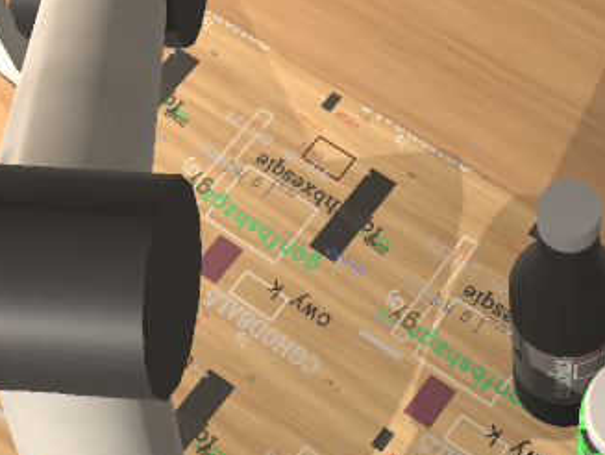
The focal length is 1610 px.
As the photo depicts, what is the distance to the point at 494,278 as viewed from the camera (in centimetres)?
97.8

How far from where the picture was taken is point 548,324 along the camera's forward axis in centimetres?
80.5

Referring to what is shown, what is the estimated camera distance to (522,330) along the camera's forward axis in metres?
0.828

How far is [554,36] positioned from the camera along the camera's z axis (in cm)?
104.5

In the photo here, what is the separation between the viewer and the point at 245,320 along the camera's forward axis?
38.93 inches

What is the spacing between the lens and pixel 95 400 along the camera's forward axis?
1.617 feet

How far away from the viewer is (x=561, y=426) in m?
0.933
